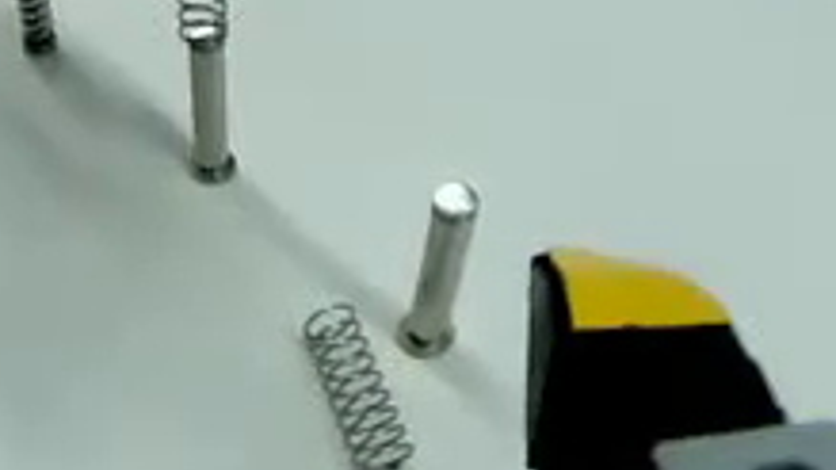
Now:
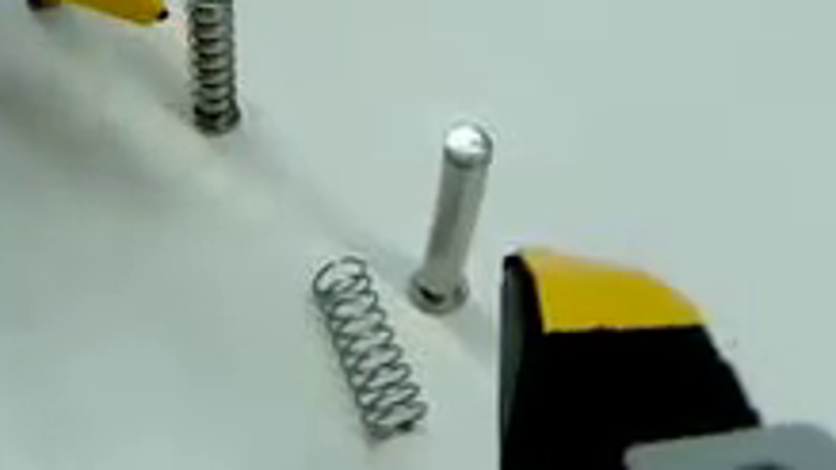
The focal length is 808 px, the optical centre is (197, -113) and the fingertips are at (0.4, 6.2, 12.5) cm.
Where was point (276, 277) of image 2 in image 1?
[267, 322]
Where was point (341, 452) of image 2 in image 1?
out of view
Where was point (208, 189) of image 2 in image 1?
[201, 236]
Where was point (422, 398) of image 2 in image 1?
[409, 439]
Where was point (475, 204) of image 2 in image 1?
[461, 256]
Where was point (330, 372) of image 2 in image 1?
[319, 414]
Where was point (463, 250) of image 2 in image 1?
[450, 299]
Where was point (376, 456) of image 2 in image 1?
out of view
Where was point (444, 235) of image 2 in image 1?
[431, 284]
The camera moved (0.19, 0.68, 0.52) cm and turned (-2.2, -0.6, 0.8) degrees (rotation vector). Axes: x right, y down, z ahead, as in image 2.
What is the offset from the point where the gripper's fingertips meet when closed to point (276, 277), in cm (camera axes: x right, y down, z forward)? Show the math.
In image 1: (267, 322)
Lens distortion: too large to triangulate
Estimated depth ~ 20.6 cm
Right of the camera ~ 2.2 cm
Down from the camera ~ 10.9 cm
Offset = (right, down, depth) - fingertips = (2.2, 10.9, 20.6) - (0.4, 6.2, 12.5) = (1.8, 4.7, 8.1) cm
Between the fingers? no
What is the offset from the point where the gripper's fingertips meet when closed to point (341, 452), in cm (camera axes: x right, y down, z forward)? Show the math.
In image 1: out of view, so can't triangulate
Estimated depth ~ 15.3 cm
Right of the camera ~ 3.4 cm
Down from the camera ~ 13.2 cm
Offset = (right, down, depth) - fingertips = (3.4, 13.2, 15.3) - (0.4, 6.2, 12.5) = (3.0, 7.0, 2.8) cm
Between the fingers? no
